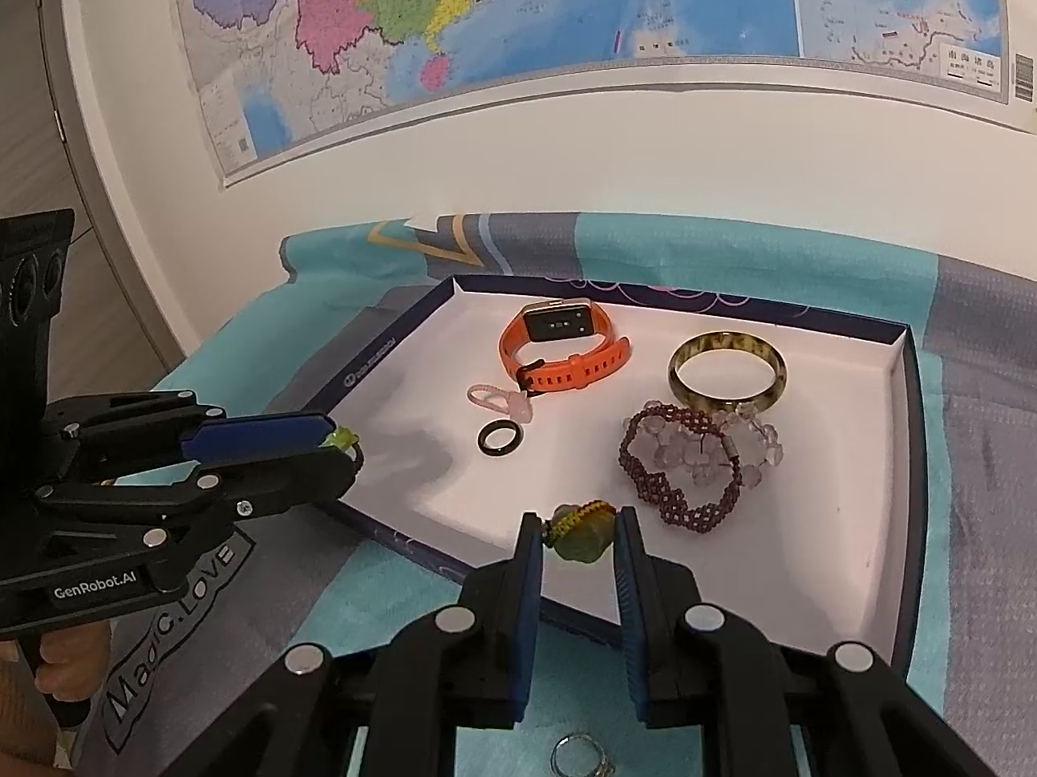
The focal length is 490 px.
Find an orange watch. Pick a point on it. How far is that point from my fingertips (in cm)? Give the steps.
Where the fingertips would meet: at (578, 541), depth ≈ 12.9 cm
Orange watch: at (546, 320), depth ≈ 29.1 cm
Ahead = object depth - fingertip depth = 29.1 - 12.9 = 16.2 cm
Right of the fingertips ≈ -1.8 cm
Down from the fingertips ≈ -8.8 cm
Total distance = √(ahead² + right² + down²) = √(16.2² + (-1.8)² + (-8.8)²) = 18.5 cm
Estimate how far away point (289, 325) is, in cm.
41.3
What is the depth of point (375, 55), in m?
0.33
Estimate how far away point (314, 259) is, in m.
0.51
